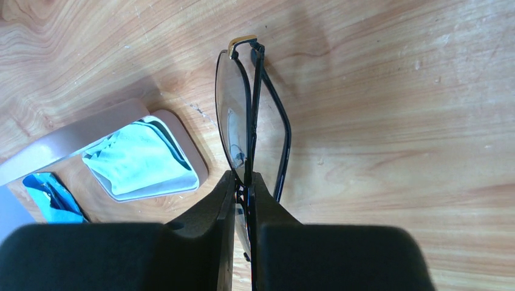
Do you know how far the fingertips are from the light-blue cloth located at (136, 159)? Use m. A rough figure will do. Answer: 0.14 metres
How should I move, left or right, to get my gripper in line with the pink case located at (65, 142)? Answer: left
